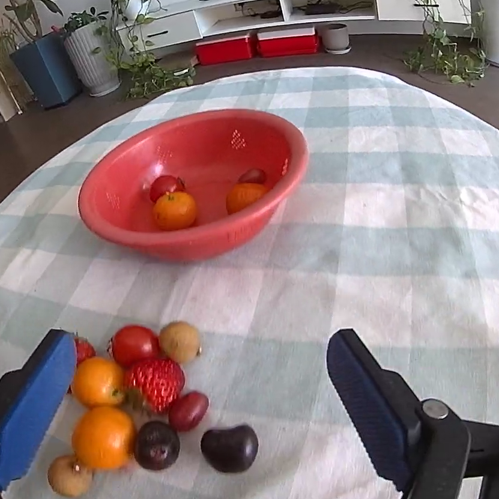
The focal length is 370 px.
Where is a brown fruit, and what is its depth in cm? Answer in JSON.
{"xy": [180, 342], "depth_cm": 21.8}
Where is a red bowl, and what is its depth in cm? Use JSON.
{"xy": [210, 147], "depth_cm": 37.1}
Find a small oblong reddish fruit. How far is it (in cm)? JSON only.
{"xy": [187, 412], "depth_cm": 19.0}
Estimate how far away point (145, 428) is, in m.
0.180
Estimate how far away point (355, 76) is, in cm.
47.1
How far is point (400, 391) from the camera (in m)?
0.075
